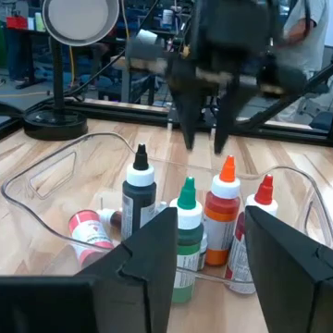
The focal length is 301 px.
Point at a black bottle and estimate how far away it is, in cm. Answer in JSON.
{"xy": [139, 196], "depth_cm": 29.8}
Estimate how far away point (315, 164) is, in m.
0.658
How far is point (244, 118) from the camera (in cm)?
82.5
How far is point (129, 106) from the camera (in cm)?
82.7
